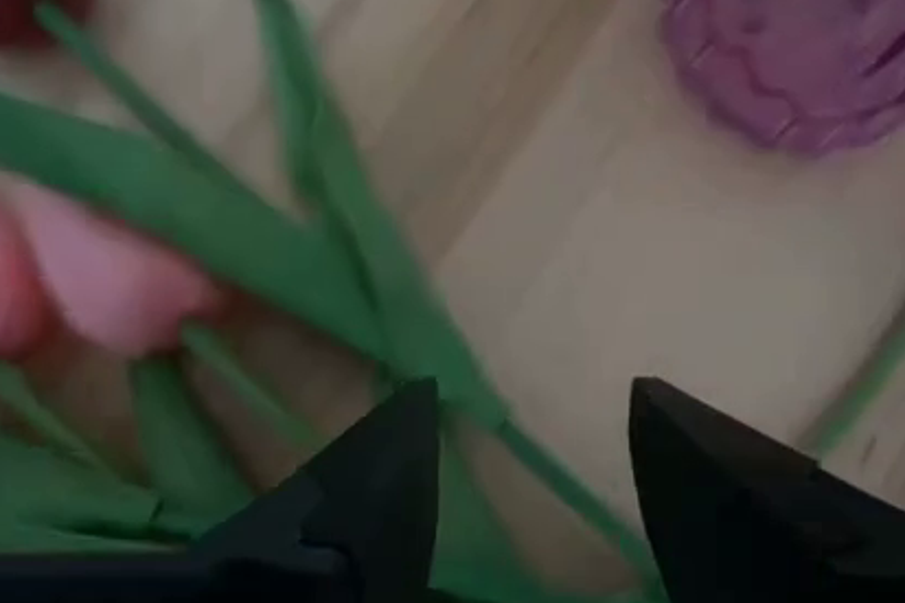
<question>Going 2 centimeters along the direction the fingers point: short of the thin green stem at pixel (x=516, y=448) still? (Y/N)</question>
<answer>Y</answer>
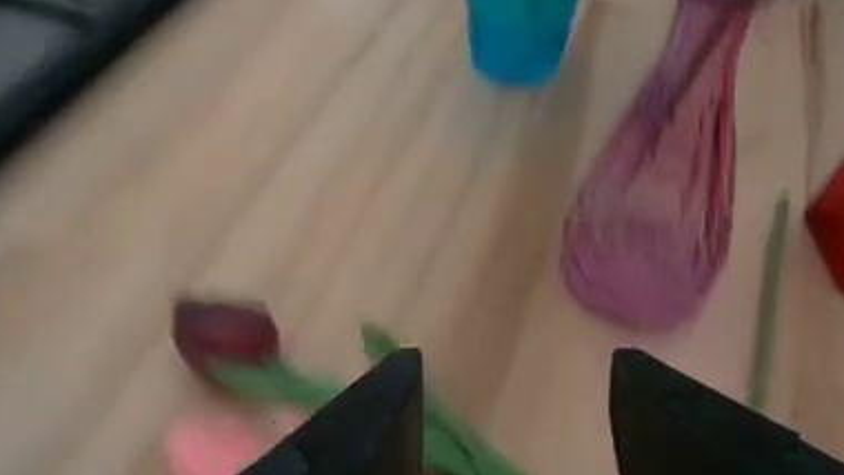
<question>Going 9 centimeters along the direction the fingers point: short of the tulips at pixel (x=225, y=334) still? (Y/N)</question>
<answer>Y</answer>
